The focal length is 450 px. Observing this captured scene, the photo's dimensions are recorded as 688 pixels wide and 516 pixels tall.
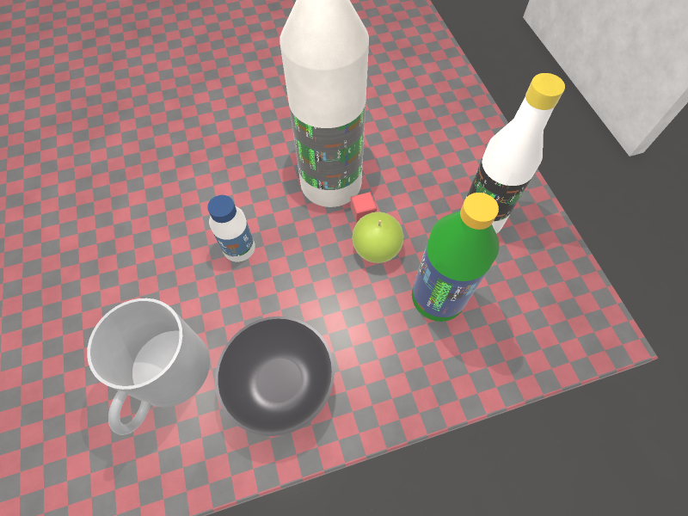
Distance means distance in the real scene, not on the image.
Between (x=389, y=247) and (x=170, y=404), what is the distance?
30.7 cm

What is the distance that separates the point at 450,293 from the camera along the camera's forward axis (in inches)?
18.87

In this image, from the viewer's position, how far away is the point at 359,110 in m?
0.50

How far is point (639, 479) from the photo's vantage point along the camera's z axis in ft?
4.08

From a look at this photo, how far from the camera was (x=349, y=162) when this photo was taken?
55.9 cm

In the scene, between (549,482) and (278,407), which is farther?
(549,482)

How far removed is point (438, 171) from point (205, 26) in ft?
1.66

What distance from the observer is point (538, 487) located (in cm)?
123.7

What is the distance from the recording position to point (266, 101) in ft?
2.38

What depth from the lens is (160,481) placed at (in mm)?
477

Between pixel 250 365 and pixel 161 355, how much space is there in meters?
0.11

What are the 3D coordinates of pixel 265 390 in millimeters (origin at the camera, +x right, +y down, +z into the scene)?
(-89, 151, 515)

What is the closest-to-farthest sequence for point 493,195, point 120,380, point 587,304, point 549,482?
point 120,380 → point 493,195 → point 587,304 → point 549,482

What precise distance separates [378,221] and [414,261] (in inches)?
3.22

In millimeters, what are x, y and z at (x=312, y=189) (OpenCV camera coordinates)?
(-42, -92, 608)

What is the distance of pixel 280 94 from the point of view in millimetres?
734

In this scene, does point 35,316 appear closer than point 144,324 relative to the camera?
No

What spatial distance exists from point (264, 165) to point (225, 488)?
0.42m

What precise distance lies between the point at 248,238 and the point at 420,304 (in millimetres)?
228

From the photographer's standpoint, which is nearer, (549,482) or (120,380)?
(120,380)

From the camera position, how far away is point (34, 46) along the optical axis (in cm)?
78.8

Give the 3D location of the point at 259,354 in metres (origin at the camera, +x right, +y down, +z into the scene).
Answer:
(-0.099, 0.113, 0.531)

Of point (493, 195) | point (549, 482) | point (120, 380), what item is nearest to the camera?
point (120, 380)
